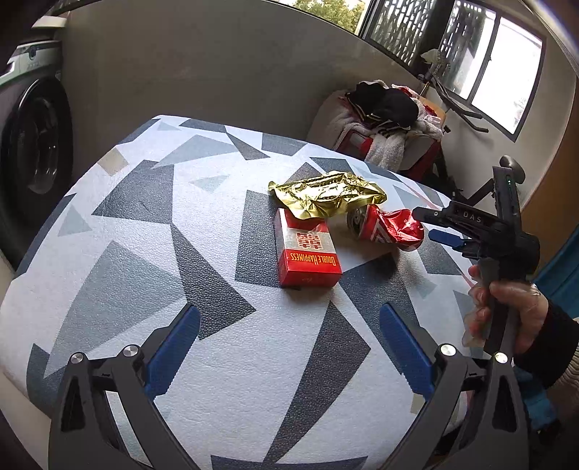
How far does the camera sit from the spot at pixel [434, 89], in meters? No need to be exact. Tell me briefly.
Roughly 1.16m.
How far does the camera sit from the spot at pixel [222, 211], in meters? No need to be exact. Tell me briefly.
Roughly 0.25m.
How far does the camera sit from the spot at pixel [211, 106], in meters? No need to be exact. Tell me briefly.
Roughly 0.86m.
